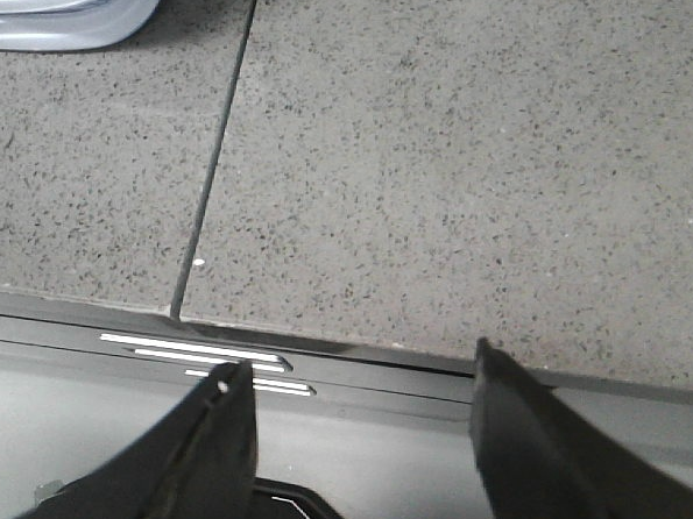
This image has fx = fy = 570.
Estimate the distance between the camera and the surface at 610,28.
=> approx. 29.0 centimetres
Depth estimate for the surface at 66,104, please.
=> approx. 28.8 centimetres
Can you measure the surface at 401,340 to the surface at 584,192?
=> approx. 10.8 centimetres
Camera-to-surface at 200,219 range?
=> approx. 26.5 centimetres
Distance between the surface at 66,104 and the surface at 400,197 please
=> approx. 17.3 centimetres
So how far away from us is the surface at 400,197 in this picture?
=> approx. 26.4 centimetres
